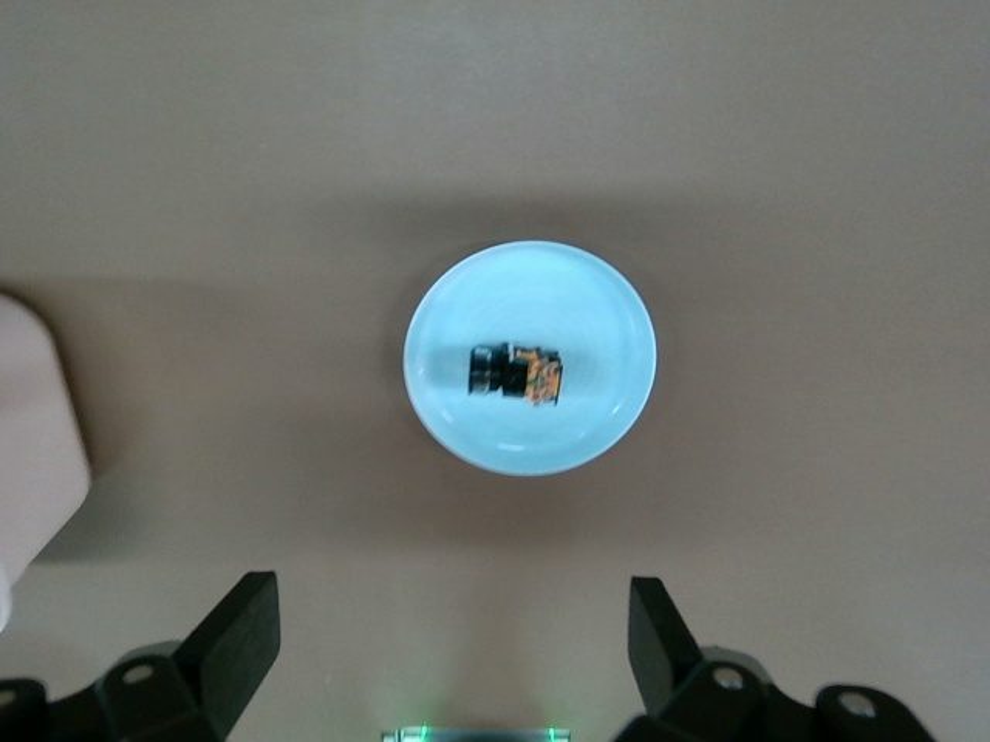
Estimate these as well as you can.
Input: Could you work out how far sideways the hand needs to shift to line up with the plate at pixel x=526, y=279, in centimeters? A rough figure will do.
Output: right: 3
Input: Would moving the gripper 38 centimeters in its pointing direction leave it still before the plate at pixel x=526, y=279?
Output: no
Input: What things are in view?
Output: Light blue plate, small black-and-orange object, pale rounded object, black gripper fingers.
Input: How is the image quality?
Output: Slightly soft and grainy, with diffuse shadows.
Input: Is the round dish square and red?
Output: No, it's round and light blue.
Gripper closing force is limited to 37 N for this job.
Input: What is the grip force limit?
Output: 37 N
